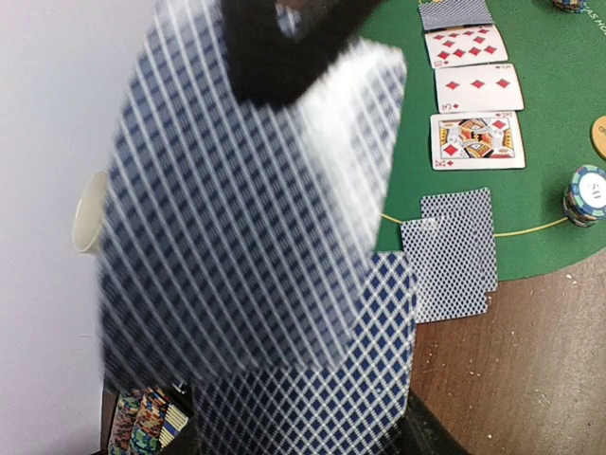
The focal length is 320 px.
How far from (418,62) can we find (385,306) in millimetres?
322

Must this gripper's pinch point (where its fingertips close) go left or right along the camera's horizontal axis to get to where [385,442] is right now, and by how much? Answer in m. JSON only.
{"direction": "right", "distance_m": 0.018}

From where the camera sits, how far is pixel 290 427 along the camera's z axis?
2.63 inches

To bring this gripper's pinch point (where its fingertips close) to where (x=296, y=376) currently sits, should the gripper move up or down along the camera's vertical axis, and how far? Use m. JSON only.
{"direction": "up", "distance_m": 0.019}

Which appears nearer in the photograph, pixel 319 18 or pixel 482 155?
pixel 319 18

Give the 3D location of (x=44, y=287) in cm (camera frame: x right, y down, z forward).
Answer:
(-39.5, 7.5, 35.2)

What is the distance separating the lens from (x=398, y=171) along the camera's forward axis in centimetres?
28.3

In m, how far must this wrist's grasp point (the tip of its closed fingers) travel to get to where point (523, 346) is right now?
0.199

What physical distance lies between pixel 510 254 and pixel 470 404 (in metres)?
0.124

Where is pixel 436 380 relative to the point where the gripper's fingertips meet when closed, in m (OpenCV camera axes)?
(0.099, 0.064, 0.133)

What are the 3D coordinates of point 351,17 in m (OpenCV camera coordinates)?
(0.008, -0.045, 0.054)

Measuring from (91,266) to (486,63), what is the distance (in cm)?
59.8

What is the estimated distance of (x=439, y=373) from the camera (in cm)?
22.6

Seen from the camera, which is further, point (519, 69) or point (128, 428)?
point (128, 428)

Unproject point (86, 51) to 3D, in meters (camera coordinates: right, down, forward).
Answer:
(-0.350, -0.286, 0.350)

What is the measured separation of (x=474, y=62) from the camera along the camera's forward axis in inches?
10.51

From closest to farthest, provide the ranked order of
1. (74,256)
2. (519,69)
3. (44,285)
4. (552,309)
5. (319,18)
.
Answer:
(319,18)
(552,309)
(519,69)
(44,285)
(74,256)

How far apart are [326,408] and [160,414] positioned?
1.125 ft

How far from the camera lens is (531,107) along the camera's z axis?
0.767 ft

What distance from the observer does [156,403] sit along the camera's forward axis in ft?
1.005

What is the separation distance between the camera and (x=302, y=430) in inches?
2.70

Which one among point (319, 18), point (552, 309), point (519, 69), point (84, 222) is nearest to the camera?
point (319, 18)

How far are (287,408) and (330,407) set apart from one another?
0.011 meters

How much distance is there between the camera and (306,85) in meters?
0.060

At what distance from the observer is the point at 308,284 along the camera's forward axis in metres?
0.065

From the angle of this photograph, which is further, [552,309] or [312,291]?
[552,309]

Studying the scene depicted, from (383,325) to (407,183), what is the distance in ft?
0.740
